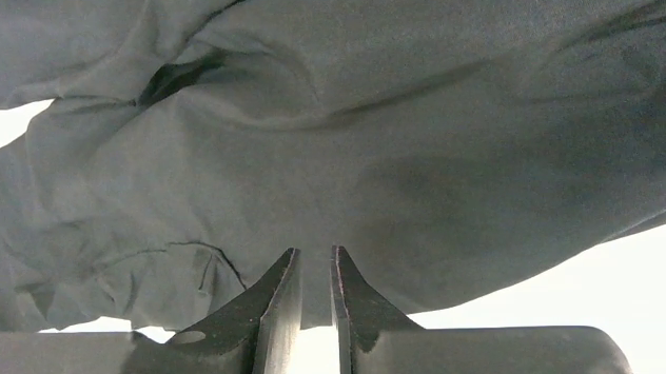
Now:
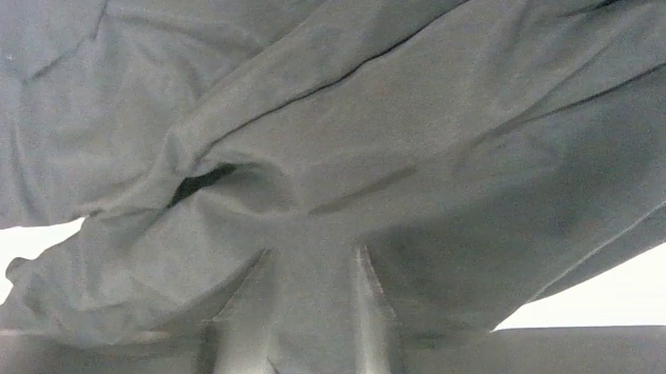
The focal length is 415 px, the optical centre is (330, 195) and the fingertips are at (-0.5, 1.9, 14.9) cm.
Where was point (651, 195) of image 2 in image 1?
out of view
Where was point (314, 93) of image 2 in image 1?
out of view
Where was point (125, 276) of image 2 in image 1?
[84, 189]
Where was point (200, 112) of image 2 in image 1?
out of view
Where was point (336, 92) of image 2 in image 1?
out of view
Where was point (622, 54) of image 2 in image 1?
out of view
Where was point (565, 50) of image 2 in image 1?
out of view
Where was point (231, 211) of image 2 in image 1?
[219, 116]
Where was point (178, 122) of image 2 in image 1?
out of view
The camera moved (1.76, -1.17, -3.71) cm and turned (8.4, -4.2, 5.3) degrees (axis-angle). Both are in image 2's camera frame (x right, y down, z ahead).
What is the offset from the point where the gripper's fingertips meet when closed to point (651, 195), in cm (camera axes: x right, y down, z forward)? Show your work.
Same point in image 1: out of view, so can't triangulate
Estimated depth ≈ 14.3 cm
Right of the camera ≈ 11.3 cm
Down from the camera ≈ 0.0 cm
From the fingertips = (right, down, depth) − fingertips = (11.3, 0.0, 14.3) − (-0.5, 1.9, 14.9) = (11.8, -1.9, -0.6) cm
Would closing now pinch that exact spot? no
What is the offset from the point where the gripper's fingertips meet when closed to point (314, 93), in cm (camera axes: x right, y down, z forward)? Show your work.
Same point in image 1: out of view, so can't triangulate
Estimated depth ≈ 17.6 cm
Right of the camera = (x − centre x) × depth / focal length = (314 − 330) × 17.6 / 415 = -0.7 cm
Down from the camera = (y − centre y) × depth / focal length = (93 − 195) × 17.6 / 415 = -4.3 cm
From the fingertips = (right, down, depth) − fingertips = (-0.7, -4.3, 17.6) − (-0.5, 1.9, 14.9) = (-0.2, -6.2, 2.7) cm
Would closing now pinch that exact spot? no
